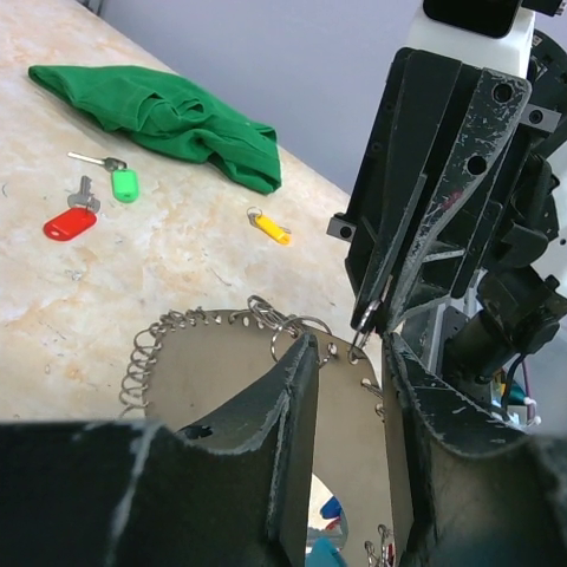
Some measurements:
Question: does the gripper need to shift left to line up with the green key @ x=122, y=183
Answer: Yep

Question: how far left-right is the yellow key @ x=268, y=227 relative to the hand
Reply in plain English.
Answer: Measured sideways from the fingers, the position of the yellow key @ x=268, y=227 is 3.7 inches to the left.

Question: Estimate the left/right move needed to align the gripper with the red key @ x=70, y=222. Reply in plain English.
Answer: The horizontal offset in the image from the tool tip to the red key @ x=70, y=222 is 9.0 inches to the left.

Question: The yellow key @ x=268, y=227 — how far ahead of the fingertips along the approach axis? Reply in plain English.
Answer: In the pointing direction, the distance still to close between the jaws and the yellow key @ x=268, y=227 is 12.2 inches.

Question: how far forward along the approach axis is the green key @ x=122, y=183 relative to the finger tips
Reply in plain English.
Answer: The approach-axis offset between the TCP and the green key @ x=122, y=183 is 10.8 inches.

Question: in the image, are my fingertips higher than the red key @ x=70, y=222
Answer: Nope.

